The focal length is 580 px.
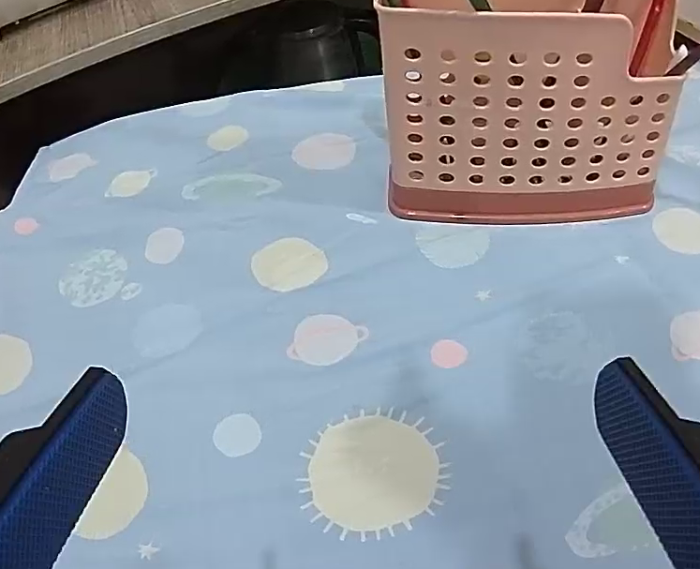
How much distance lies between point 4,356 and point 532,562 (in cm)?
32.0

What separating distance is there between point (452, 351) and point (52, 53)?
1.555 feet

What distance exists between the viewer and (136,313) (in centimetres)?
34.1

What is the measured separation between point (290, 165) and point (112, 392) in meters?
0.33

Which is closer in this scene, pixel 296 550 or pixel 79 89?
pixel 296 550

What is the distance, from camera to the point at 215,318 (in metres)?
0.34

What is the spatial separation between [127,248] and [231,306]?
99 mm

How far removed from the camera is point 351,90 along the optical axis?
48.1 cm

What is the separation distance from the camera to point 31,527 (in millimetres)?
75

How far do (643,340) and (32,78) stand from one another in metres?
0.55

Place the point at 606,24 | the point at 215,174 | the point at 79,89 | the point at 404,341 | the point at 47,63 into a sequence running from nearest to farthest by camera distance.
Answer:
the point at 606,24 → the point at 404,341 → the point at 215,174 → the point at 47,63 → the point at 79,89

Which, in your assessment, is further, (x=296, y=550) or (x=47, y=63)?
(x=47, y=63)

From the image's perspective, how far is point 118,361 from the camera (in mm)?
318

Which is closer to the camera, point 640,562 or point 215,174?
point 640,562

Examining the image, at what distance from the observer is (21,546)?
0.233ft

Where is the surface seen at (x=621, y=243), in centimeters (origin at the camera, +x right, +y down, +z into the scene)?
(17.2, -2.2, 33.8)

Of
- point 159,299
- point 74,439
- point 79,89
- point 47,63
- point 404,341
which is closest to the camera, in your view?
point 74,439

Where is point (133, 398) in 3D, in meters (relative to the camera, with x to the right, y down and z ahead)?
(-0.119, 0.066, 0.302)

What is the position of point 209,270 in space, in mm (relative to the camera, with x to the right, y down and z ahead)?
(-89, -8, 360)

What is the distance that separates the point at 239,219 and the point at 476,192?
0.523ft

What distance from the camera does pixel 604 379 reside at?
0.364 feet

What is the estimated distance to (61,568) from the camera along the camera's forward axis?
236mm

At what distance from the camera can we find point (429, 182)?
35.3cm
